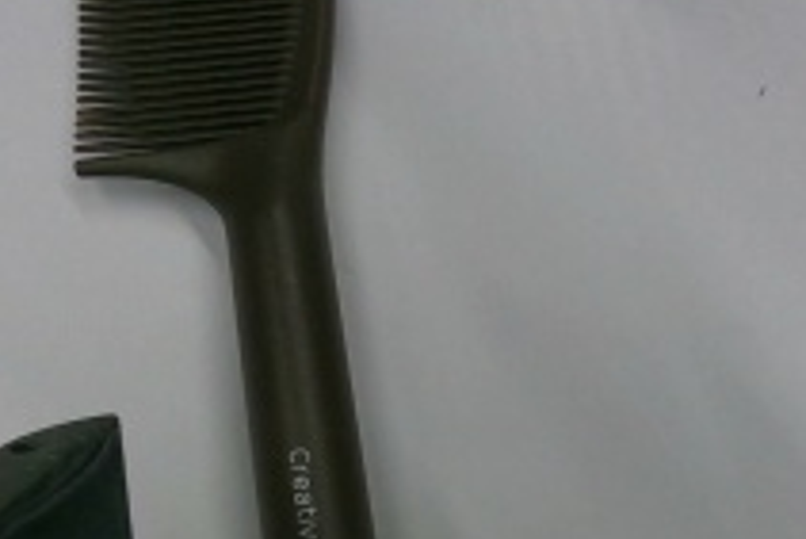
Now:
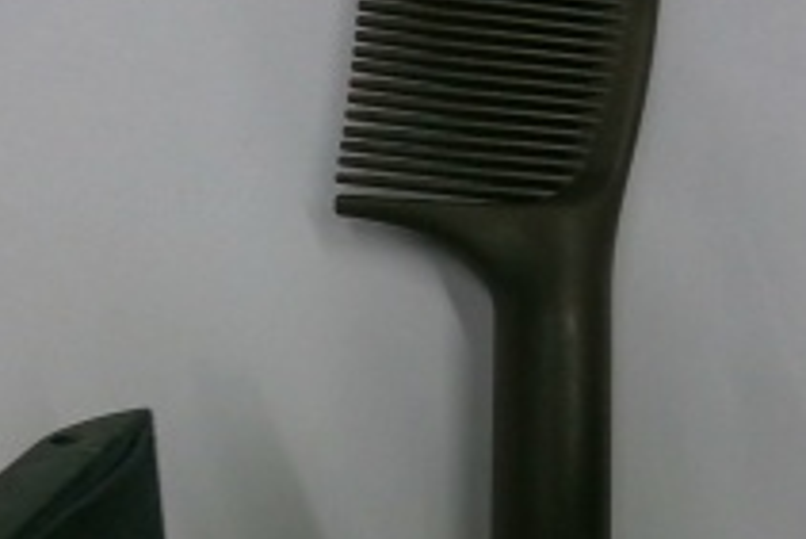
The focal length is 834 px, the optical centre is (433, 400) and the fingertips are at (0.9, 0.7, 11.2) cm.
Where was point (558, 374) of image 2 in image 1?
[276, 261]
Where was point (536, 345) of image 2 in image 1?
[259, 245]
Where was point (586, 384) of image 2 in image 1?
[302, 266]
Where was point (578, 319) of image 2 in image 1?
[287, 210]
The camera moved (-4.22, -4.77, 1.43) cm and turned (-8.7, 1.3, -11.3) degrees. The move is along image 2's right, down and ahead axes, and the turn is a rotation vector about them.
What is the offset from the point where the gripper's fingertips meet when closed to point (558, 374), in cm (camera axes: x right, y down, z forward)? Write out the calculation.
In image 1: (276, 261)
Lens distortion: small
Corrected for the turn = (276, 261) rotated by (8.7, -1.3, 11.3) degrees = (294, 94)
Shift in y = 94 − 374 = -280 px
Pixels from centre = 94 − 400 = -306 px
Depth = (focal length × move down − pixels from centre × move ahead) ÷ shift = (834 × (-4.77) − (-306) × 1.43) ÷ (-280) = (-3978.18 − (-437.58)) ÷ (-280) = -3540.6 ÷ (-280) = 12.6 cm
Right of the camera = (x − centre x) × depth ÷ focal length = (558 − 433) × 12.6 ÷ 834 = 1.9 cm
Down from the camera = (y − centre y) × depth ÷ focal length = (374 − 400) × 12.6 ÷ 834 = -0.4 cm
Offset = (right, down, depth) − fingertips = (1.9, -0.4, 12.6) − (0.9, 0.7, 11.2) = (1.0, -1.1, 1.4) cm
Between the fingers? no
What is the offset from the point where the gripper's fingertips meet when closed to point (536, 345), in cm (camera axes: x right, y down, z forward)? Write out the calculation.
In image 1: (259, 245)
Lens distortion: small
Corrected for the turn = (259, 245) rotated by (8.7, -1.3, 11.3) degrees = (279, 74)
Shift in y = 74 − 345 = -271 px
Pixels from centre = 74 − 400 = -326 px
Depth = (focal length × move down − pixels from centre × move ahead) ÷ shift = (834 × (-4.77) − (-326) × 1.43) ÷ (-271) = (-3978.18 − (-466.18)) ÷ (-271) = -3512 ÷ (-271) = 13.0 cm
Right of the camera = (x − centre x) × depth ÷ focal length = (536 − 433) × 13.0 ÷ 834 = 1.6 cm
Down from the camera = (y − centre y) × depth ÷ focal length = (345 − 400) × 13.0 ÷ 834 = -0.9 cm
Offset = (right, down, depth) − fingertips = (1.6, -0.9, 13.0) − (0.9, 0.7, 11.2) = (0.7, -1.6, 1.8) cm
Between the fingers? no
